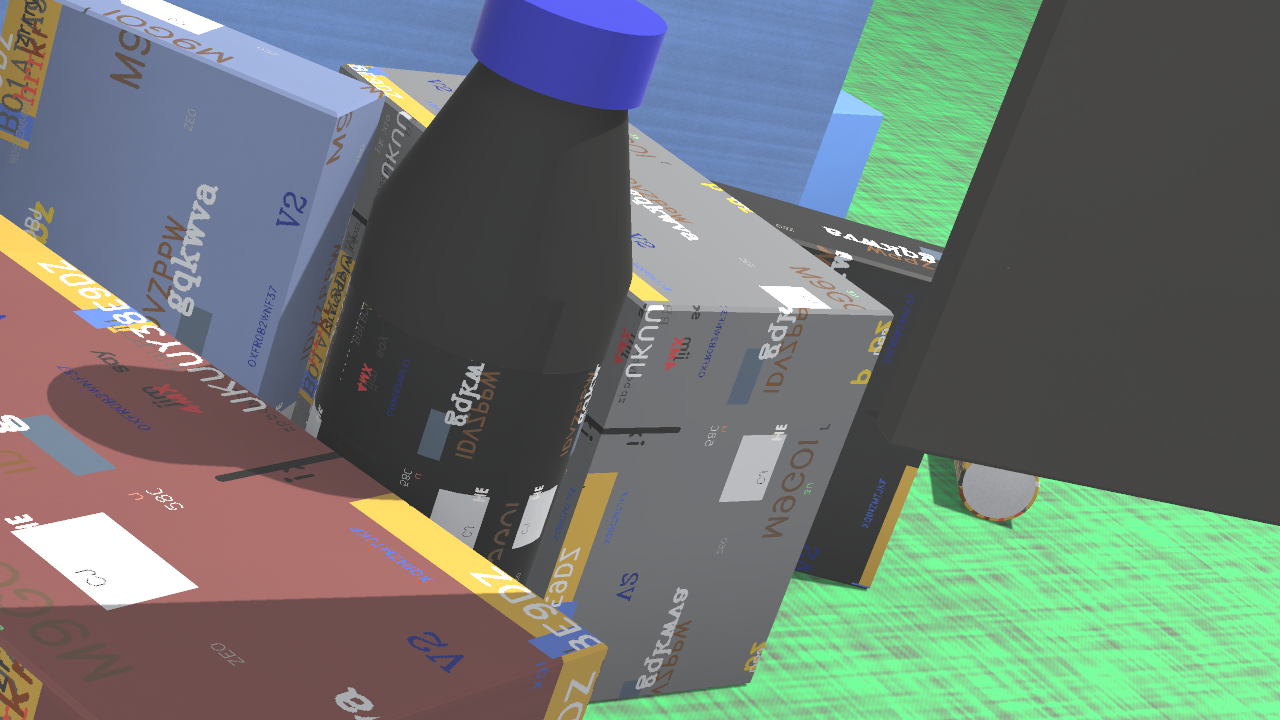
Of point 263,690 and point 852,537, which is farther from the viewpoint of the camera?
point 852,537

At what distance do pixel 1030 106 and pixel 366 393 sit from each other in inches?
4.67

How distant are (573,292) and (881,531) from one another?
186mm

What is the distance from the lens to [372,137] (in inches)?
19.29

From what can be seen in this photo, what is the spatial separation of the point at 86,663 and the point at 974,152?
0.701 meters

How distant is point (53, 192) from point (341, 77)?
0.207 ft

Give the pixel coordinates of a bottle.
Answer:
(495, 277)

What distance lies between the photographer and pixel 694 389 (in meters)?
0.447

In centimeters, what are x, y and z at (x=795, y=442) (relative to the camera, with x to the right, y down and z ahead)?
(3.1, 1.6, 47.2)

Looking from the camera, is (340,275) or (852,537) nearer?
(340,275)

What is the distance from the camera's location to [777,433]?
0.468m

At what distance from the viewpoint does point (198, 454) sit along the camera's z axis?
1.267 feet

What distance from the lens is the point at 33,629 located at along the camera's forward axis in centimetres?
32.4

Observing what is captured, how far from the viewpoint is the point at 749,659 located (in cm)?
49.8

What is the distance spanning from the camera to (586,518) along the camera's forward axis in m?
0.447

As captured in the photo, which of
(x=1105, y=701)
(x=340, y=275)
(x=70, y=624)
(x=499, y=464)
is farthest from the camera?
(x=1105, y=701)

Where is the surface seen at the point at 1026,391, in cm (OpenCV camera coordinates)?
(6.4, 0.5, 39.9)

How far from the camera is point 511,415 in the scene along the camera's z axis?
0.397 meters
